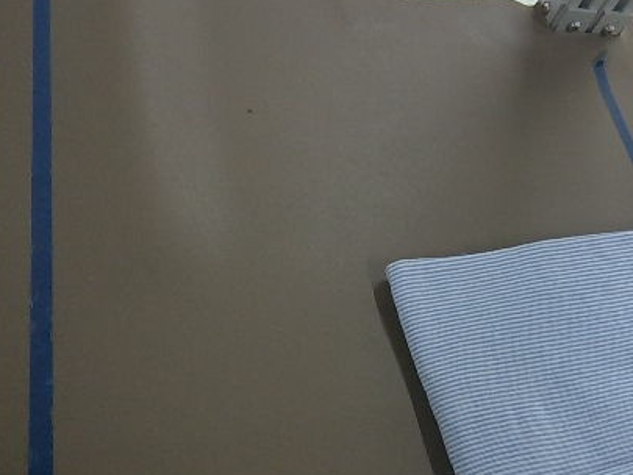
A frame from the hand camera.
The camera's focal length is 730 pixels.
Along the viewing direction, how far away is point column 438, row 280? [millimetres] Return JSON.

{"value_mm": 417}

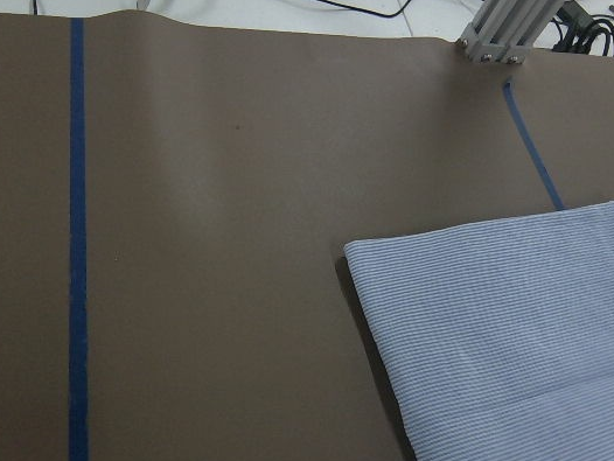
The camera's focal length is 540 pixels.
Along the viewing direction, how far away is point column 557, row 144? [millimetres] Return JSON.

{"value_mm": 527}

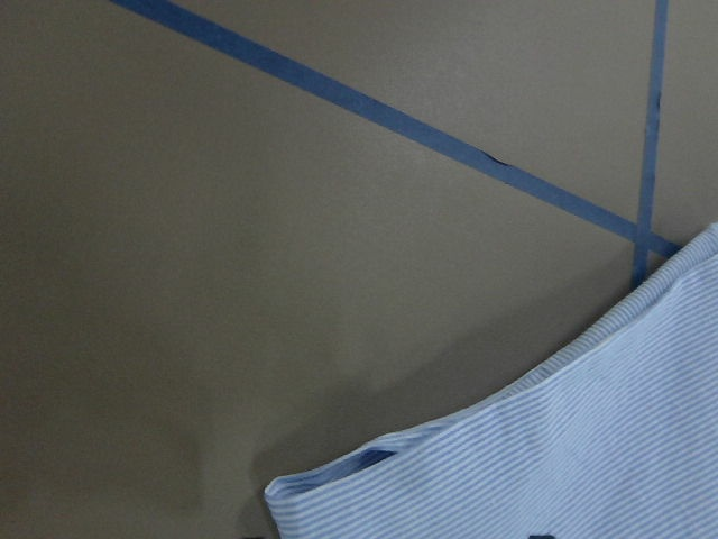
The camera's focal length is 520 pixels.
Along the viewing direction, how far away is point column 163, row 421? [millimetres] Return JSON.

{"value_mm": 165}

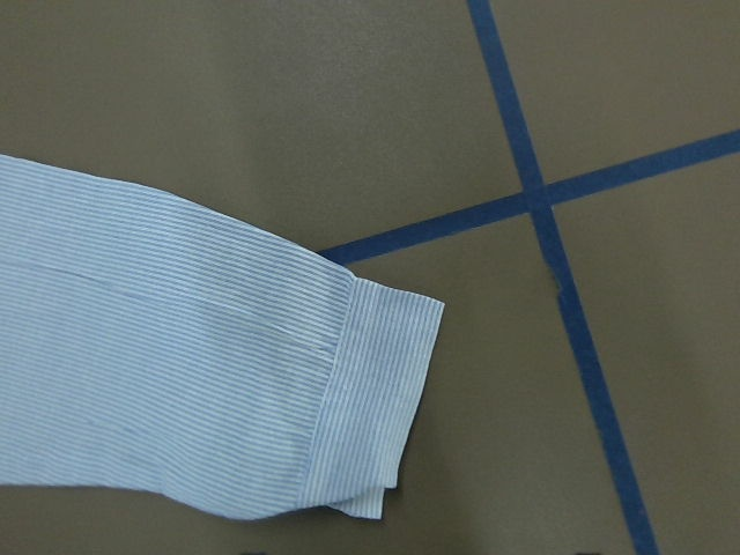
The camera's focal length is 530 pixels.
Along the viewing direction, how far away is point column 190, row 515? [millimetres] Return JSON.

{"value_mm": 258}

